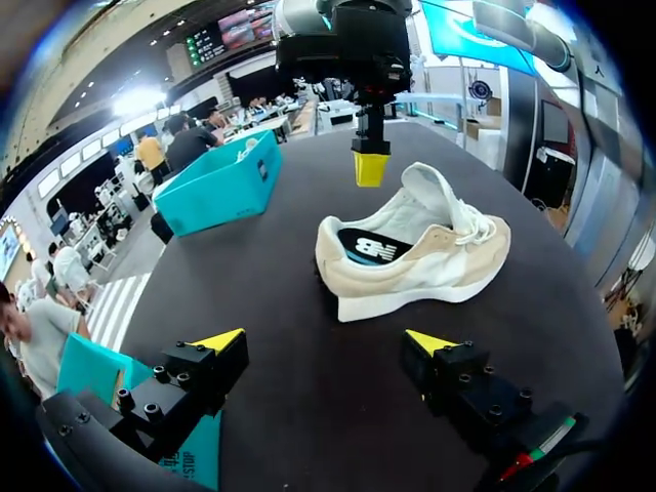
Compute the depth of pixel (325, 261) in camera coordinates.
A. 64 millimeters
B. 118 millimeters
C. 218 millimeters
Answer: C. 218 millimeters
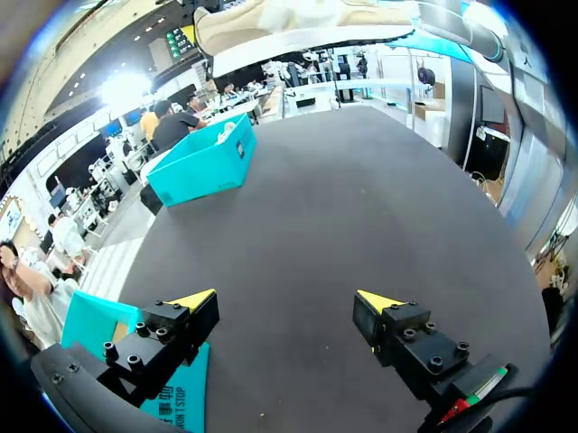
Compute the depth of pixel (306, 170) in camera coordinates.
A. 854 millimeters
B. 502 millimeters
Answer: B. 502 millimeters
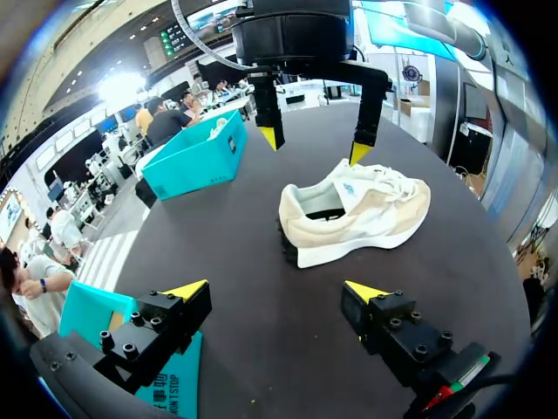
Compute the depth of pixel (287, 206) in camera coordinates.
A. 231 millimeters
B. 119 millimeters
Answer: A. 231 millimeters
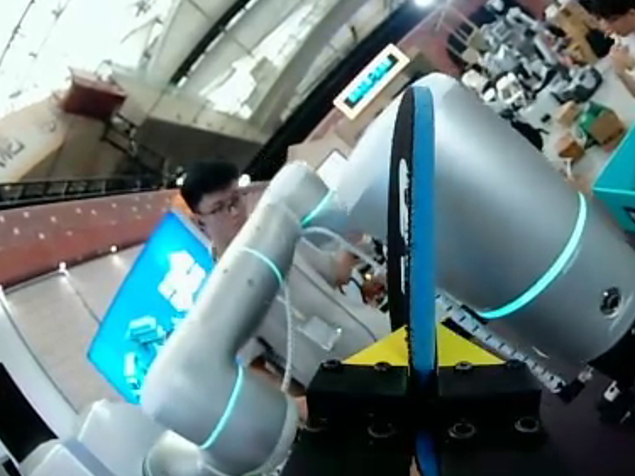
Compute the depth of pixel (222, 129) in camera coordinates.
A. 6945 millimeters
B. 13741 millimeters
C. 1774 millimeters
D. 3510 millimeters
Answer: A. 6945 millimeters
